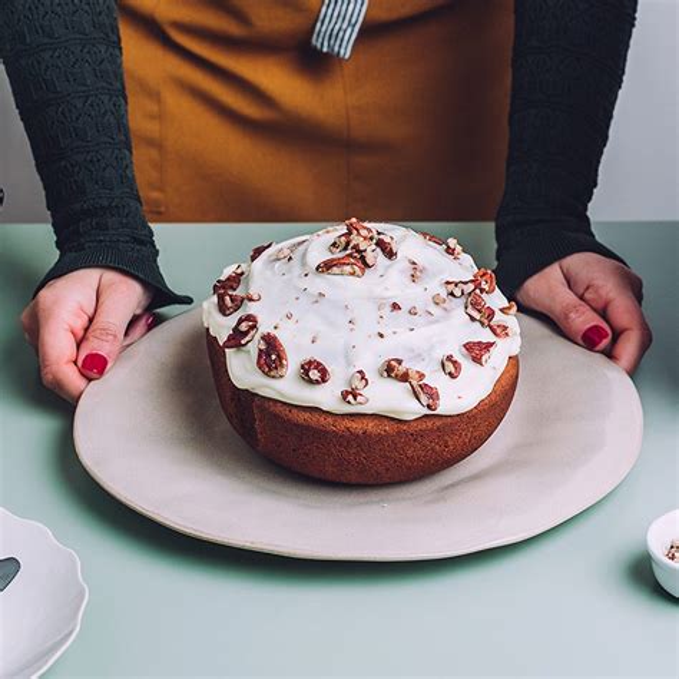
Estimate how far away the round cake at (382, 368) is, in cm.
89.7
